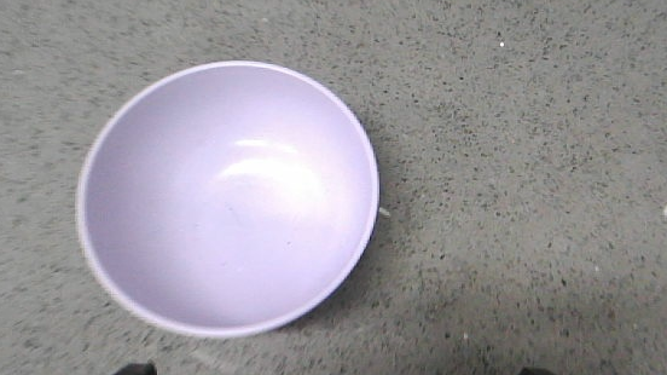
Question: What does the purple bowl measure across in mm? Roughly is fine. Don't use digits.
Answer: one hundred thirty-five millimetres

Question: Can you tell how far the purple bowl is from the camera in mm? Roughly is fine. Don't use digits.
Answer: three hundred twenty-one millimetres

